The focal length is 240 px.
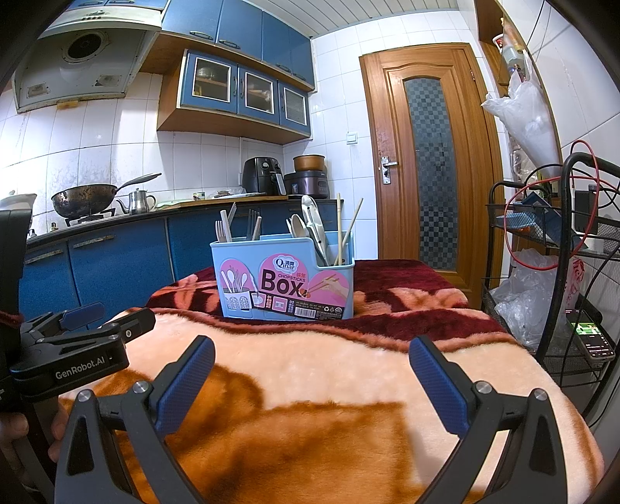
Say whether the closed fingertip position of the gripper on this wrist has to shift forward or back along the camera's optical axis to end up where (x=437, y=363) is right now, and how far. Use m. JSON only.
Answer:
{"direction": "back", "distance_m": 0.051}

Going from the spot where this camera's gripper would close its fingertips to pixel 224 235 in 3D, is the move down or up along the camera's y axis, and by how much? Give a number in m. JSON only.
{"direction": "up", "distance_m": 0.086}

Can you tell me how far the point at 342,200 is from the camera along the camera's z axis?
166.3cm

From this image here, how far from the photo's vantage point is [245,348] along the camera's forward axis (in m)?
0.236

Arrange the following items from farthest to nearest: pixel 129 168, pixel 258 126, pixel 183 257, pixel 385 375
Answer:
1. pixel 258 126
2. pixel 129 168
3. pixel 183 257
4. pixel 385 375

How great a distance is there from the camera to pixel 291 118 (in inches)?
57.08

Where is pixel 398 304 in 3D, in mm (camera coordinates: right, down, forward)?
(130, 52, 335)

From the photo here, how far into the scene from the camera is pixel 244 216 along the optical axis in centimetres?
100.5

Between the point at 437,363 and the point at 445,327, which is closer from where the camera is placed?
the point at 437,363

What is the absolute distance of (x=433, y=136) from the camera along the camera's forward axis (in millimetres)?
1149

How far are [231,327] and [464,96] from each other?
169.9 cm

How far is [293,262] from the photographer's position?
28.3 centimetres

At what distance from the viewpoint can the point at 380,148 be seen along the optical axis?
52.03 inches

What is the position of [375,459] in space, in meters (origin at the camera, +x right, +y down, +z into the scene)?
(0.038, 0.111, 0.102)

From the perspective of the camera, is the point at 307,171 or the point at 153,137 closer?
the point at 153,137

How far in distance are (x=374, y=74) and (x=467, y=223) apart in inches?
45.89

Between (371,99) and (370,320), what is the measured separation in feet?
5.125

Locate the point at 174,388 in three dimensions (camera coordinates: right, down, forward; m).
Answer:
(-0.048, 0.042, 0.066)

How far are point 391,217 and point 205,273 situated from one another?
1.203 m

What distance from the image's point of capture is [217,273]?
0.312m

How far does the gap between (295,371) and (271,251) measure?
5.72 inches

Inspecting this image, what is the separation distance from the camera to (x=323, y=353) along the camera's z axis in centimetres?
22.1

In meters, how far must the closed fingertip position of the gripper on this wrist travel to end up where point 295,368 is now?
0.090

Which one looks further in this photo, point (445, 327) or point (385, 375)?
point (445, 327)

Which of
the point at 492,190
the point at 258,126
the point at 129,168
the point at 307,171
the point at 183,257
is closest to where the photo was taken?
the point at 492,190

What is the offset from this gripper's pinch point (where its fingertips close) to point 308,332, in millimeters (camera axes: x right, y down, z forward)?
(-4, 35, 132)

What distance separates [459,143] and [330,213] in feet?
3.257
